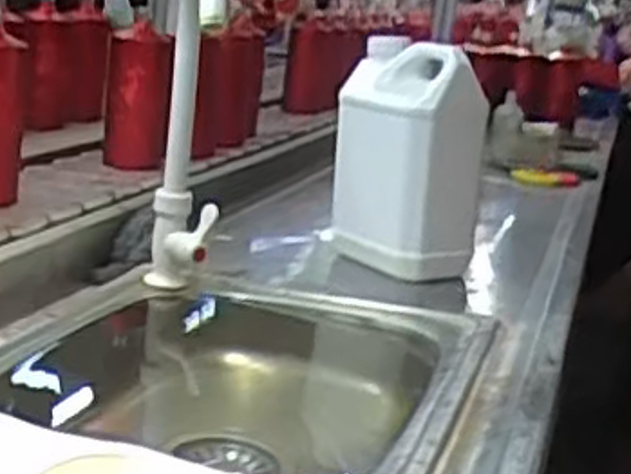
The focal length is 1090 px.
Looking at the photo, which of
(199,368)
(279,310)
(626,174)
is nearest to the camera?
(199,368)

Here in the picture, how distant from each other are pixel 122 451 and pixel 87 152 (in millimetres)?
990

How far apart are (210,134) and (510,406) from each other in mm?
988

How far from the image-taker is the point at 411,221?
110.5 centimetres

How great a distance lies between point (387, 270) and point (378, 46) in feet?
0.763

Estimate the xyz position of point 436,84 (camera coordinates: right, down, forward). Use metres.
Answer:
(0.116, -0.147, 1.081)

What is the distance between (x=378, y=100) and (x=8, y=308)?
0.437 m

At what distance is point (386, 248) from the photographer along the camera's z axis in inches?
43.80

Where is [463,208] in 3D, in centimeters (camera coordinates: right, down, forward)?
(15.1, -2.8, 114.7)

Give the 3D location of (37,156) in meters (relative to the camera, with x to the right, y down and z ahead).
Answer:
(-0.375, -0.109, 1.453)

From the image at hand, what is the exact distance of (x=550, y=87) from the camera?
2.439m

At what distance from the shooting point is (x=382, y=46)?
1.151m

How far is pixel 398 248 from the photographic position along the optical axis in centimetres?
111.5

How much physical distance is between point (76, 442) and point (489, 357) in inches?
15.57

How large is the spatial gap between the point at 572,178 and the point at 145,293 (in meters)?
0.967

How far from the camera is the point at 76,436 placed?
0.602 meters

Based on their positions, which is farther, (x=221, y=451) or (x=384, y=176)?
(x=384, y=176)

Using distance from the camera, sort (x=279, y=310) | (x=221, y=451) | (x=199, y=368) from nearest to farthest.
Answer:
(x=221, y=451) → (x=199, y=368) → (x=279, y=310)

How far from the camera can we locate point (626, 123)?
285.3 cm

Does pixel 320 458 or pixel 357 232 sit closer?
pixel 320 458

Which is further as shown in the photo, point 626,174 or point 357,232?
point 626,174

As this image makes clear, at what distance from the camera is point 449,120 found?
1.097 meters

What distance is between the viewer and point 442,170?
1101 mm
